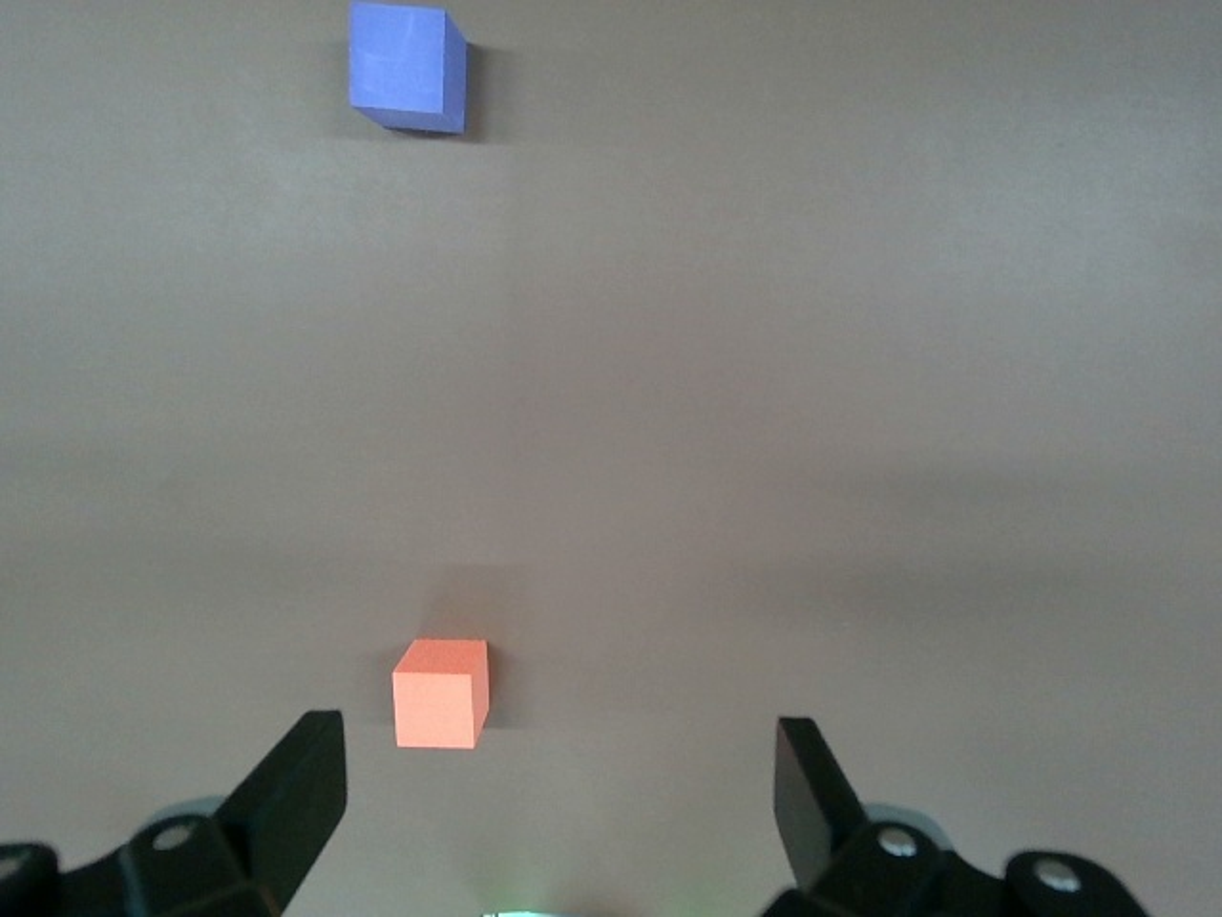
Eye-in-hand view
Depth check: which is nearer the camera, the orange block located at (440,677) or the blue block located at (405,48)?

That's the blue block.

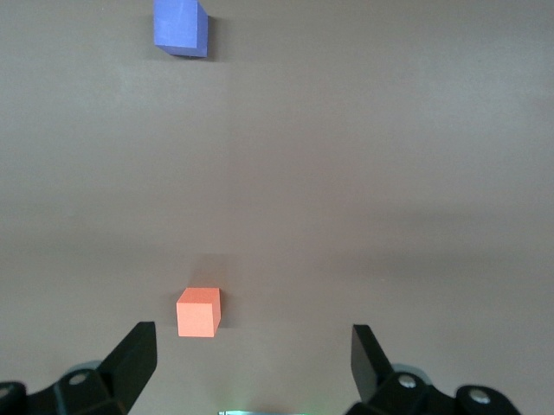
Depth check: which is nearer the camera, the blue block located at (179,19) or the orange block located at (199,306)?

That's the blue block.

